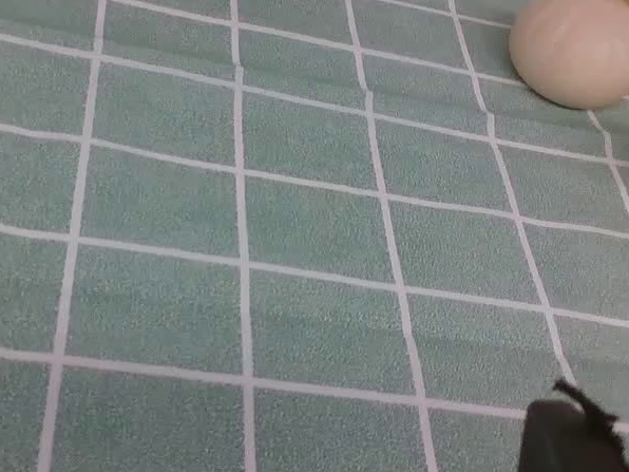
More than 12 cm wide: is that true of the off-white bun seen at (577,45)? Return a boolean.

false

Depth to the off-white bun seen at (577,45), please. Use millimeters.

356

